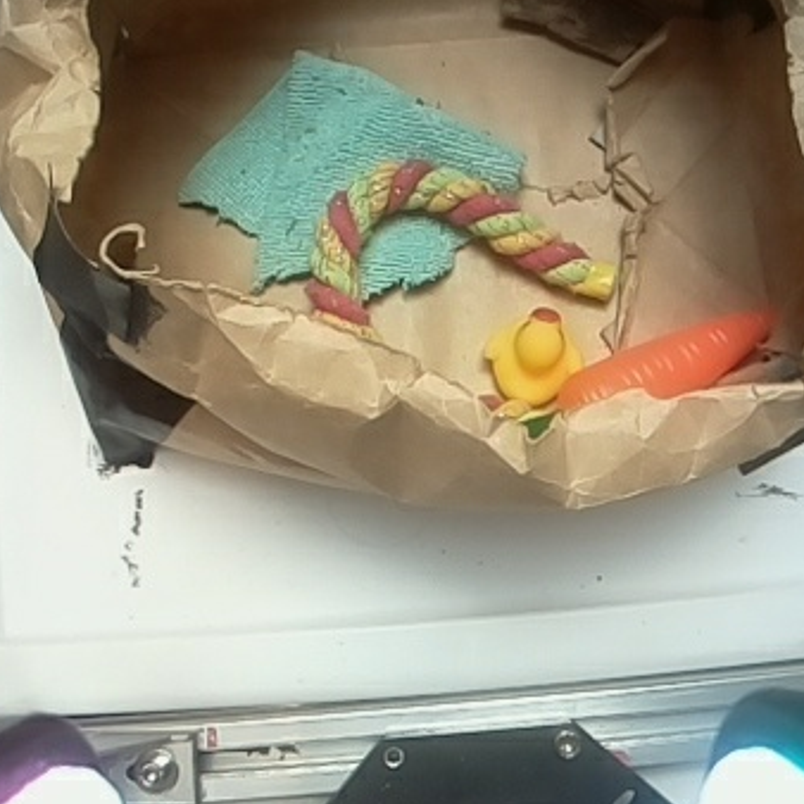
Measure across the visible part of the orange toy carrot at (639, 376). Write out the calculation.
True size: about 8.2 cm
Opposite edges: (556, 404), (772, 332)
Size in pixels = sqrt((772 - 556)^2 + (404 - 332)^2) = 228 px
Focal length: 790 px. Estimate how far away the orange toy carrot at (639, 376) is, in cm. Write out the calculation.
Depth = focal length * true size / size in pixels = 790 * 8.2 / 228 = 28.4 cm
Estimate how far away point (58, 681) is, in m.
0.28
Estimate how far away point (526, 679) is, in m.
0.28
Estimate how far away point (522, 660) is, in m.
0.28
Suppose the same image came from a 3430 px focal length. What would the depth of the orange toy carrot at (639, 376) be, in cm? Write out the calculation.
Depth = focal length * true size / size in pixels = 3430 * 8.2 / 228 = 123.4 cm
